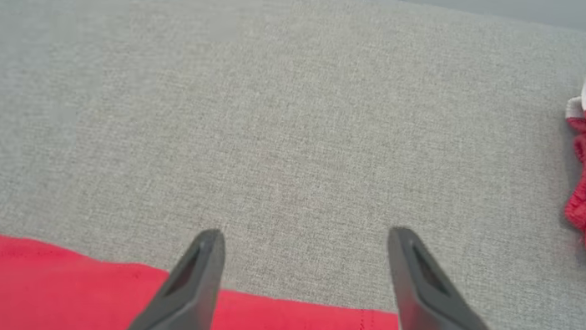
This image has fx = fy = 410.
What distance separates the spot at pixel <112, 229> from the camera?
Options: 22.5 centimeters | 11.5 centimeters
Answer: 22.5 centimeters
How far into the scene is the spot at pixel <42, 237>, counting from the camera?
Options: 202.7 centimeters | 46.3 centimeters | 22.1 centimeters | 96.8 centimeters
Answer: 22.1 centimeters
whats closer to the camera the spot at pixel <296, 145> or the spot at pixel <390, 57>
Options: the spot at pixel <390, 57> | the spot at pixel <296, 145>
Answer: the spot at pixel <296, 145>
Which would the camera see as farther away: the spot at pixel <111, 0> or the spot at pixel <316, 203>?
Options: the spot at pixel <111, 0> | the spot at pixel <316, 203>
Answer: the spot at pixel <111, 0>
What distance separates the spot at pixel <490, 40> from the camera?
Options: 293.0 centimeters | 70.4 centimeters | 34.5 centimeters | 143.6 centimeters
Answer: 34.5 centimeters
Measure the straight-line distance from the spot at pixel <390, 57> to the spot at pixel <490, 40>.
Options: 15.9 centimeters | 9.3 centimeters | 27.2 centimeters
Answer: 9.3 centimeters
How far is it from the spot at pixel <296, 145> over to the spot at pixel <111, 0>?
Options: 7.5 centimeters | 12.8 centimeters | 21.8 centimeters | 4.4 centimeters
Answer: 21.8 centimeters
